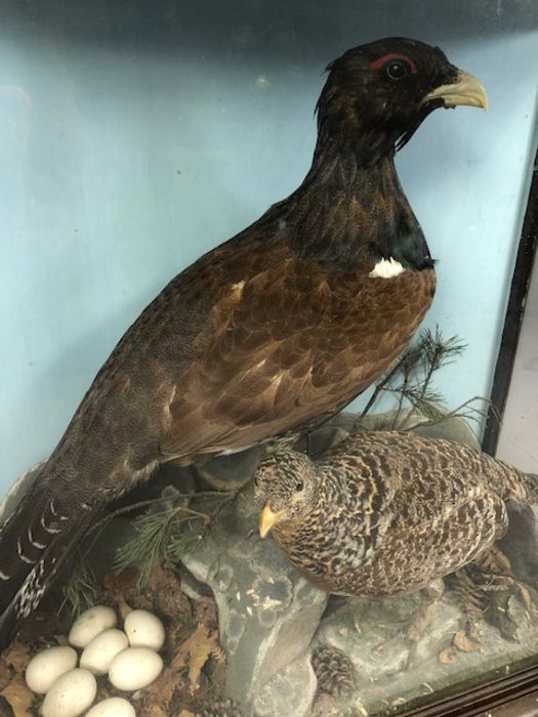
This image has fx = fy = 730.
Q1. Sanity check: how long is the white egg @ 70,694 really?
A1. 6.3 centimetres.

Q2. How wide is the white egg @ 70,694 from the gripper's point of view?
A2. 4.2 centimetres.

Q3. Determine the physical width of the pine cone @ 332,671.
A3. 4.0 centimetres.

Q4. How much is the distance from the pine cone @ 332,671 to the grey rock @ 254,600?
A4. 11.9 centimetres.

